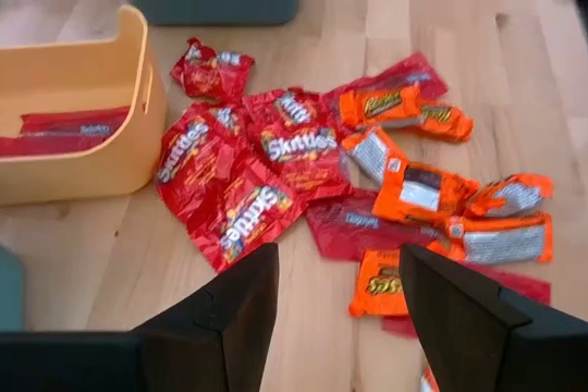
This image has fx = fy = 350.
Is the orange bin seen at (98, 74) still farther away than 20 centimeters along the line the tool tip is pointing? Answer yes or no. Yes.
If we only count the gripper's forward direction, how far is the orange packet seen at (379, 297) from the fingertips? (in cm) 10.5 centimeters.
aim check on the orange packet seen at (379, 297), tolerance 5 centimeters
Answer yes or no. No.
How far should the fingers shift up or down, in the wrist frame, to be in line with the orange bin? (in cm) Up 5.4 centimeters.
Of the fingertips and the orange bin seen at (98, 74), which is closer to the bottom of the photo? The fingertips.
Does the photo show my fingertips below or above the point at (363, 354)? Above.
